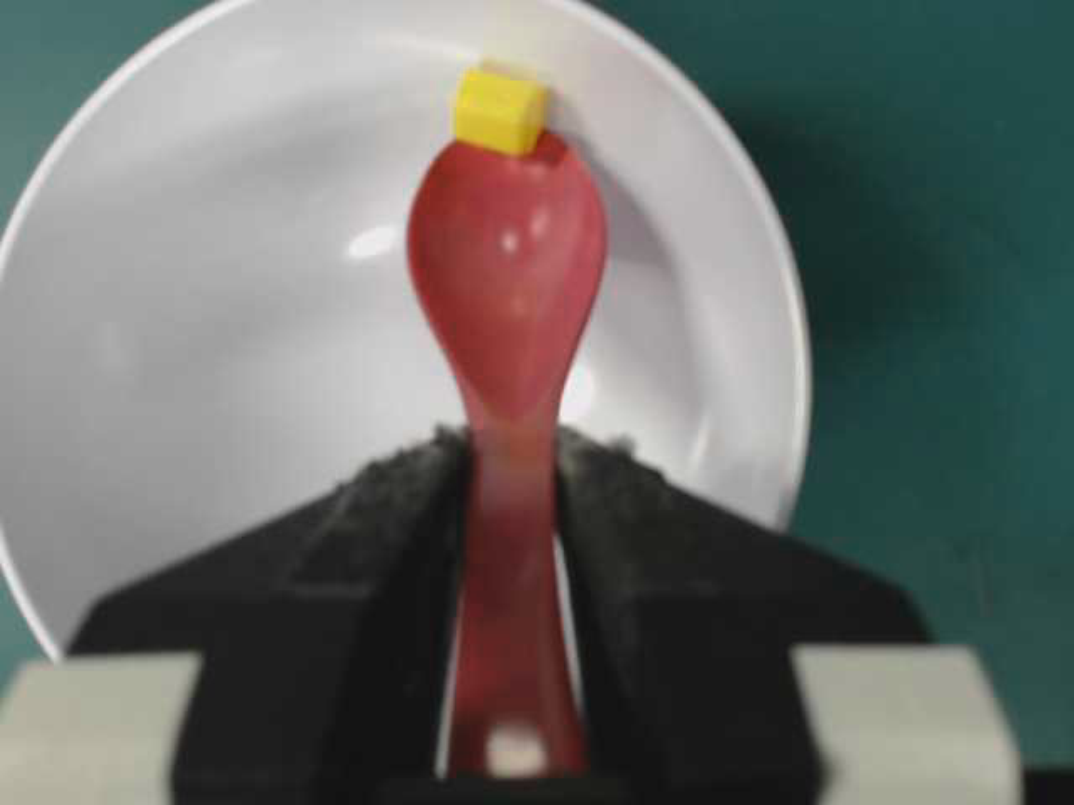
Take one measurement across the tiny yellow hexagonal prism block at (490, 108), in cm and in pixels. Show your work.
Actual span ≈ 1.6 cm
Endpoints: (456, 100), (546, 121)
Span in the image = √((546 − 456)² + (121 − 100)²) = 92 px
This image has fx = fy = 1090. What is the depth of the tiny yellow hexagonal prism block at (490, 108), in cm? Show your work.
Distance from the camera = focal length × actual span / span in the image = 1090 × 1.6 / 92 = 19.0 cm
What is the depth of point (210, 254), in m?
0.230
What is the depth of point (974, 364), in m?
0.244
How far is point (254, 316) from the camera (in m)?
0.242
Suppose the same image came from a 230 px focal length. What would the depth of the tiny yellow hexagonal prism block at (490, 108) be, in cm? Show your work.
Distance from the camera = focal length × actual span / span in the image = 230 × 1.6 / 92 = 4.0 cm
